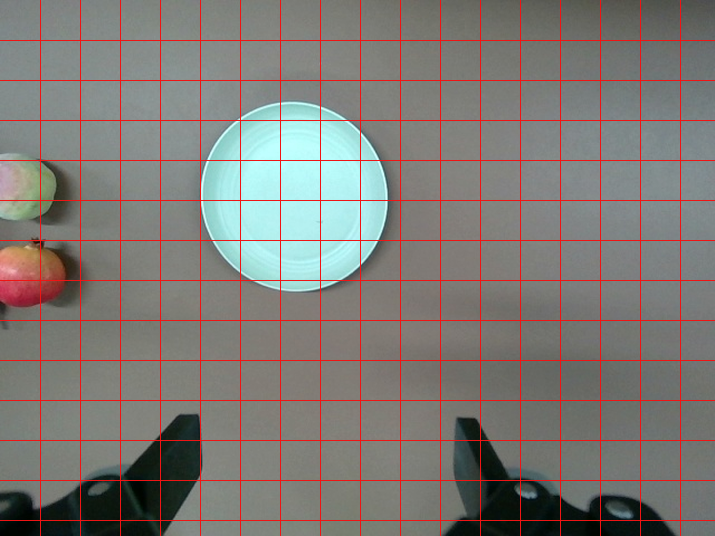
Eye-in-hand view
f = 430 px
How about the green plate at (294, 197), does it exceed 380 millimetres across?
no
